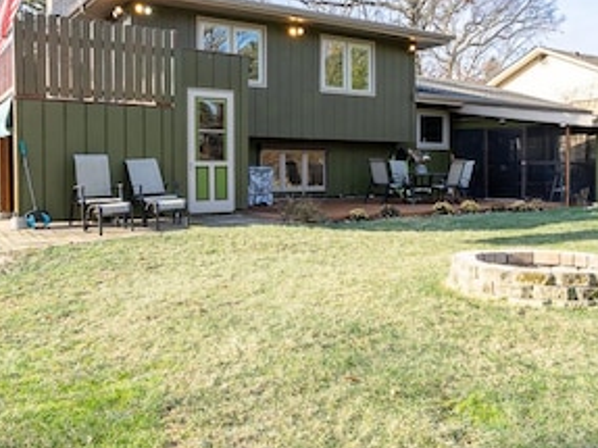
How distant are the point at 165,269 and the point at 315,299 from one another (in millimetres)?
1856

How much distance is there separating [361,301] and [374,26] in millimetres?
10548

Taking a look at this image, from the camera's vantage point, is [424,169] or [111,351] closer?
[111,351]

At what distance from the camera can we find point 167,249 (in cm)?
723

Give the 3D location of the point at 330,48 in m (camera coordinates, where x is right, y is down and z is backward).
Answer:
(0.74, -4.18, -14.39)

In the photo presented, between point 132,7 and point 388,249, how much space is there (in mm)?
7481

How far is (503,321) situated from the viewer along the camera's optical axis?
4642mm

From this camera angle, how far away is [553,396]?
3.38 meters

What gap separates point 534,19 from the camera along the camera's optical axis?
30.8 m

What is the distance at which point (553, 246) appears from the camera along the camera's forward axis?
7.85m

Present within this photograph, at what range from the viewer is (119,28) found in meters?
9.48

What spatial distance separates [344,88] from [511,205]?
4.67 metres

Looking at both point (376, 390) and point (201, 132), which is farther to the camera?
point (201, 132)

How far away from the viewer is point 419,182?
51.8 feet

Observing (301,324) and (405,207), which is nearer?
(301,324)

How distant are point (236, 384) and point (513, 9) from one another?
31.1 meters

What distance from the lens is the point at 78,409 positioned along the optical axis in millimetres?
3142

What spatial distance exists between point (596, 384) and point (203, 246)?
483cm

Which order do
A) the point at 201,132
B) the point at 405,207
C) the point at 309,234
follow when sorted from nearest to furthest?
the point at 309,234
the point at 201,132
the point at 405,207

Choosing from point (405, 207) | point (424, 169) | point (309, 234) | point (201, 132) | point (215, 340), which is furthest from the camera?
point (424, 169)

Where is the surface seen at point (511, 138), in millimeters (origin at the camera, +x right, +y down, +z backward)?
(5640, -2303, -16345)

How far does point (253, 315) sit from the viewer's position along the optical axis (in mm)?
4696

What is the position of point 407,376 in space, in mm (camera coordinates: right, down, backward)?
(626, 873, -3625)
